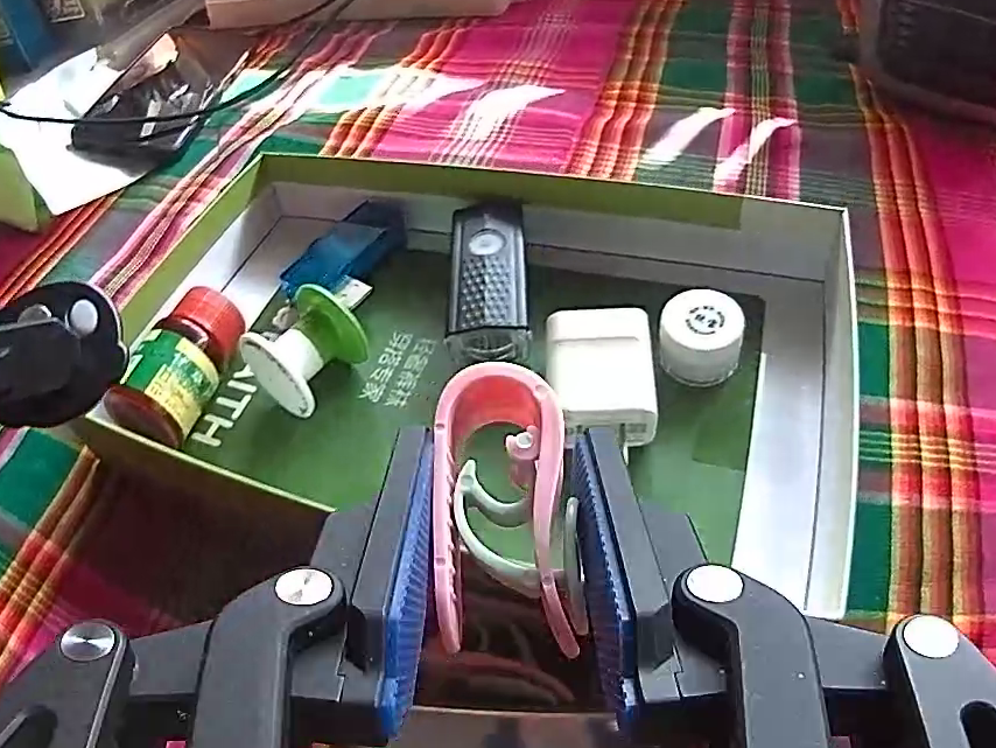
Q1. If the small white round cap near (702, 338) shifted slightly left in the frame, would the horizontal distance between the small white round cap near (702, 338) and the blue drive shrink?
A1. yes

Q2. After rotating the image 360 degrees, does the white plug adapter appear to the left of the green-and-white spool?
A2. no

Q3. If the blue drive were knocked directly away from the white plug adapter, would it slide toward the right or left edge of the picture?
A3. left

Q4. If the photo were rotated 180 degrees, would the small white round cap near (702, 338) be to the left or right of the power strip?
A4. left

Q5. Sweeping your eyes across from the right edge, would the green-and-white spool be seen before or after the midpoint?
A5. after

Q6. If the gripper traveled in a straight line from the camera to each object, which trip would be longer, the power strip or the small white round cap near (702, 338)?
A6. the power strip

